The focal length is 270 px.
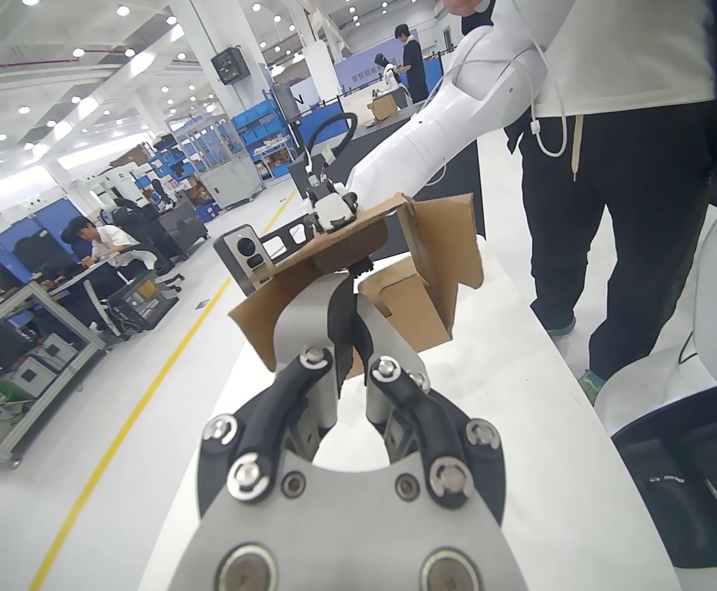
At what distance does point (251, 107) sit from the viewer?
18.016 ft

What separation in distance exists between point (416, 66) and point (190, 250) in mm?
4556

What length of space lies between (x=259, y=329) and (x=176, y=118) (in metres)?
7.80

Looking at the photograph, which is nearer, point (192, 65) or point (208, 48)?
point (208, 48)

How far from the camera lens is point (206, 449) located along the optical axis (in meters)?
0.07

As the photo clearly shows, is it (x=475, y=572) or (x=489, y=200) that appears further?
(x=489, y=200)

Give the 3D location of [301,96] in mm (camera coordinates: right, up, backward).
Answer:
(-1072, 4508, -5778)

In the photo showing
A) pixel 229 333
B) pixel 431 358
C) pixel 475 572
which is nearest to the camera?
pixel 475 572

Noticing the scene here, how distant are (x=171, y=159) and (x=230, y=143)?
3.760 feet

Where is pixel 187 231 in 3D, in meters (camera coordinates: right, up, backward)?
(-2.568, 1.066, -4.163)

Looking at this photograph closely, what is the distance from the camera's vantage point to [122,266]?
2702mm

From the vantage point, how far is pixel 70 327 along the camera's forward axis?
7.510 feet

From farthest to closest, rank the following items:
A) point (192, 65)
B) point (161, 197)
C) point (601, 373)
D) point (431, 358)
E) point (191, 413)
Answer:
point (192, 65)
point (161, 197)
point (191, 413)
point (601, 373)
point (431, 358)

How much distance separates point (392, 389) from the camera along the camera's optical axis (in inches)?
3.18

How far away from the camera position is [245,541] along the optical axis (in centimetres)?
5.0

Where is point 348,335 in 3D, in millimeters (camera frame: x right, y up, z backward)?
(0, -16, -120)

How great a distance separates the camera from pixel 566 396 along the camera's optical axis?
0.31 metres

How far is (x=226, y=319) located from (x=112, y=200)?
2901 mm

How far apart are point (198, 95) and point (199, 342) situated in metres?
6.37

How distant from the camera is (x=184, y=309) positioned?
2.65 m

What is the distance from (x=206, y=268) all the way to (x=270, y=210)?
5.388 ft

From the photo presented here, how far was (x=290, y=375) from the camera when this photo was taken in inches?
3.24

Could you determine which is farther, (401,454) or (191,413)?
(191,413)
